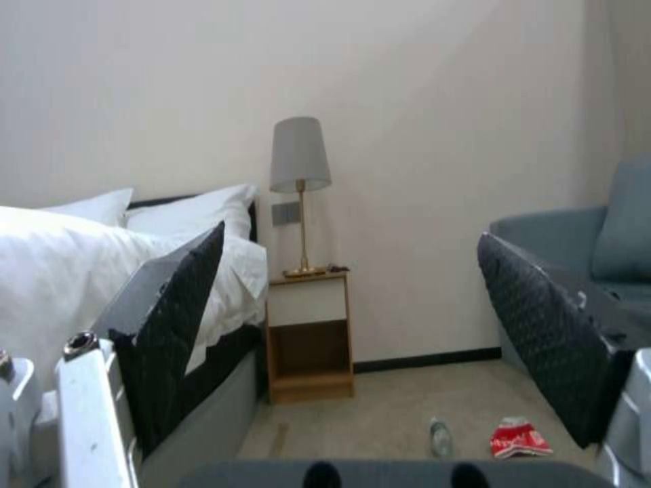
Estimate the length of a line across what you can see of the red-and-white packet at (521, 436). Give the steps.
True size ≈ 15.1 cm
Edge pixels: (490, 439), (541, 435)
Size in the image = √((541 − 490)² + (439 − 435)²) = 51 px
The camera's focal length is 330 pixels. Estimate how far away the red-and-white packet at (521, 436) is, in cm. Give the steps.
Depth = focal length × true size / size in the image = 330 × 15.1 / 51 = 97.7 cm
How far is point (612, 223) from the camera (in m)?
1.54
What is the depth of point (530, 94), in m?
1.90
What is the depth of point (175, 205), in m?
1.83
